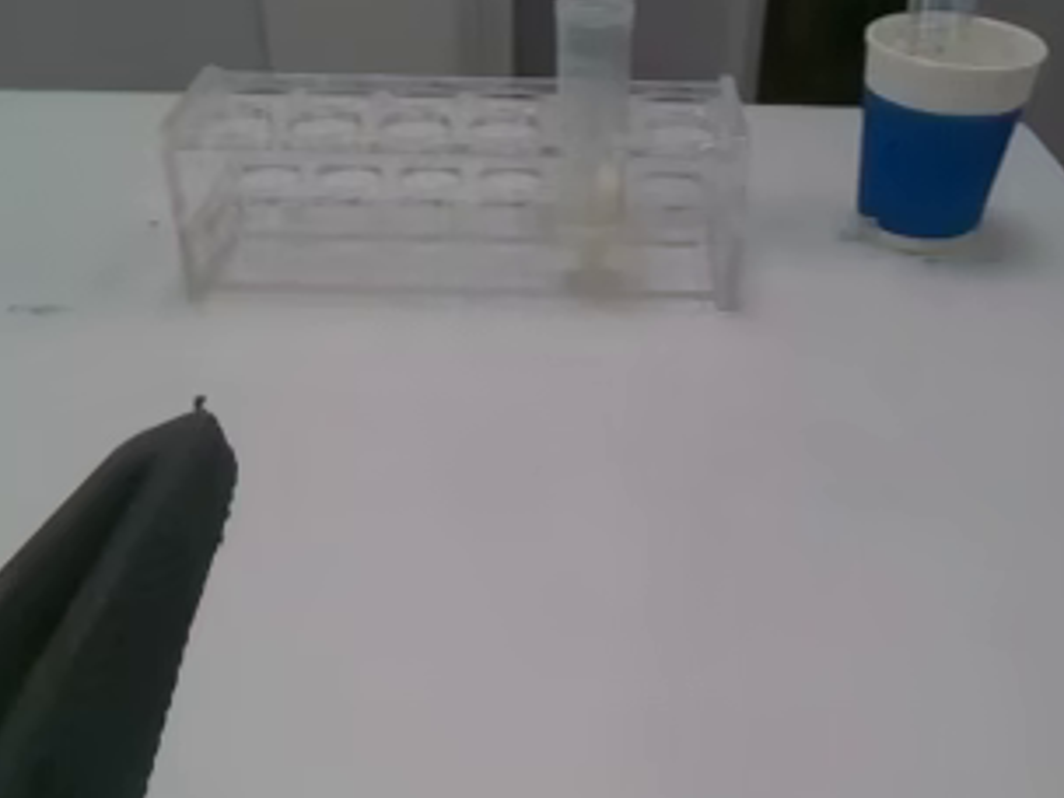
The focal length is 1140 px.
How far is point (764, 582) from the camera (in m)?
0.358
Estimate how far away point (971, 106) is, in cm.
48.7
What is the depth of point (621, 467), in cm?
40.4
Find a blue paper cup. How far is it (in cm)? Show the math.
Position in the image: (946, 99)
Edges: (943, 242), (957, 32)
Apparent size = sqrt((957 - 943)^2 + (242 - 32)^2) = 210 px
True size: about 9.4 cm
Depth = focal length * true size / apparent size = 1140 * 9.4 / 210 = 51.0 cm
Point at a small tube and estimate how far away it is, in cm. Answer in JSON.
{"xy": [596, 8], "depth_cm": 44.2}
